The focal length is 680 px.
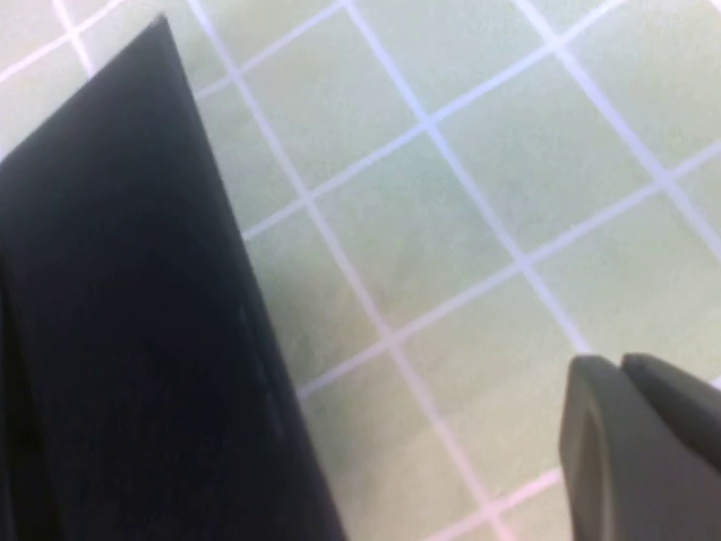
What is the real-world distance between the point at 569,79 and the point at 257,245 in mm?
100

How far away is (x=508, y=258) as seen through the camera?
18.4 cm

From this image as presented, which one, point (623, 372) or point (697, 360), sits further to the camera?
point (697, 360)

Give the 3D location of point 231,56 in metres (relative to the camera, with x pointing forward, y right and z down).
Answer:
(0.221, -0.041, -0.068)

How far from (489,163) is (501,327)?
0.153 ft

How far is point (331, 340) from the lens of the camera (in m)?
0.189

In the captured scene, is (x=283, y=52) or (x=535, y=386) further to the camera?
(x=283, y=52)

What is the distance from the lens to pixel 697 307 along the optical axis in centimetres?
17.1

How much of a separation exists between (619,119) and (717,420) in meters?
0.125

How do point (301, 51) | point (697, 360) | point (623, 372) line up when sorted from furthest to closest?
point (301, 51)
point (697, 360)
point (623, 372)

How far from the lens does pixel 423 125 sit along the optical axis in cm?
20.0

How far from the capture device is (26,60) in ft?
0.774

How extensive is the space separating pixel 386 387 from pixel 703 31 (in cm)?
13.1

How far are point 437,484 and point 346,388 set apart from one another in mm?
34

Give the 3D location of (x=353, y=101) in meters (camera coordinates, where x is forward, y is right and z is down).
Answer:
(0.207, -0.002, -0.051)

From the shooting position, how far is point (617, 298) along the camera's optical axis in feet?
0.577

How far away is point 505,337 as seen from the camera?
17.9 centimetres

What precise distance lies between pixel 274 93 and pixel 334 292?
0.067m

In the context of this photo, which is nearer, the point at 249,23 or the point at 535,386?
the point at 535,386

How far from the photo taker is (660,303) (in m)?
0.173

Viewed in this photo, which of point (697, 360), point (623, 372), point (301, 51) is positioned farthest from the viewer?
point (301, 51)

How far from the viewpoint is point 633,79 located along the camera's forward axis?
191 millimetres

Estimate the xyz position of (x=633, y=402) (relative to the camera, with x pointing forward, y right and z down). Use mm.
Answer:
(87, 34, 17)
